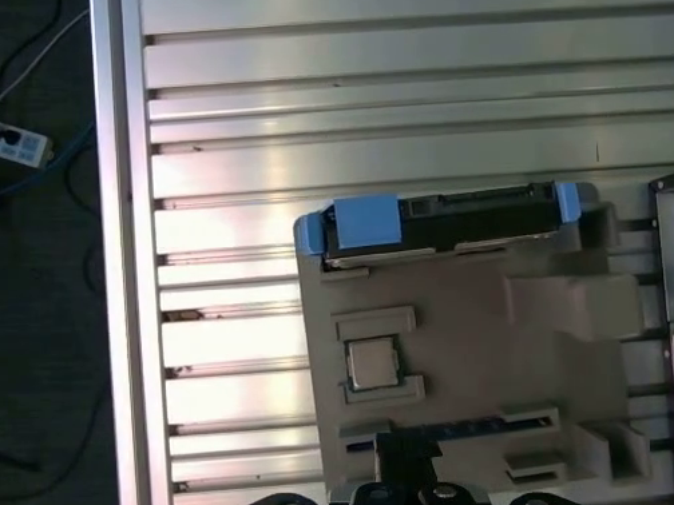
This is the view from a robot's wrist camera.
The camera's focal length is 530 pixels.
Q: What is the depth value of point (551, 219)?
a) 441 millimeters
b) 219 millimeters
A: b)
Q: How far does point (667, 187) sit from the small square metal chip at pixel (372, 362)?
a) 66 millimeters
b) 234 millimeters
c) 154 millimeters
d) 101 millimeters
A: b)
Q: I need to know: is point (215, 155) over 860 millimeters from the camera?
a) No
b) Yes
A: a)
